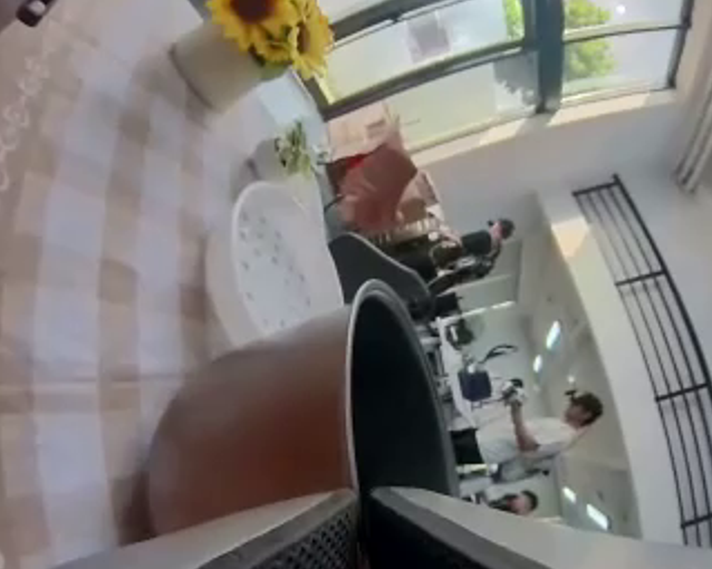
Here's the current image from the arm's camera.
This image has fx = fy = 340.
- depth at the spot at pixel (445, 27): 284.2 cm
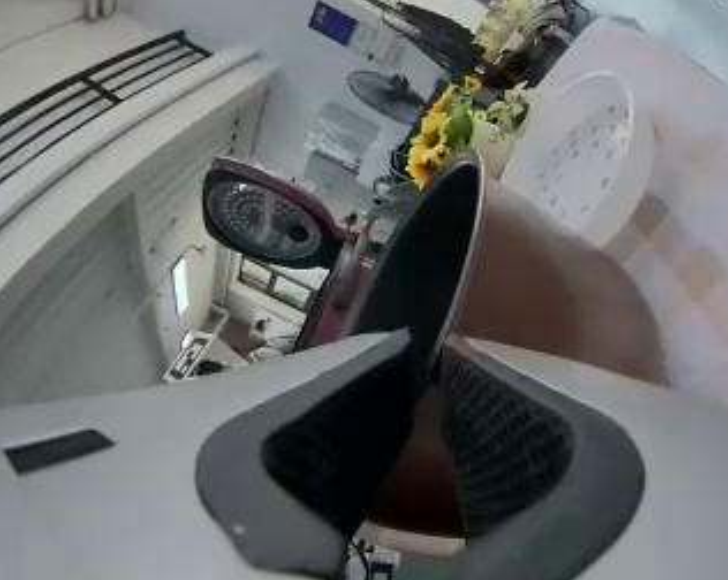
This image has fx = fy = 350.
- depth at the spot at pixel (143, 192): 252.2 cm
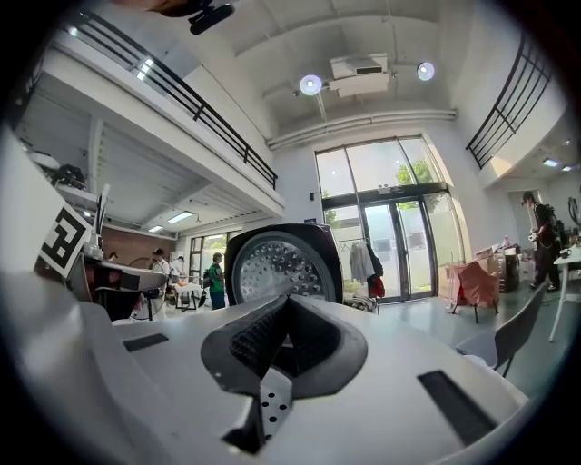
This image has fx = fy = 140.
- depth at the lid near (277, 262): 25.8 cm
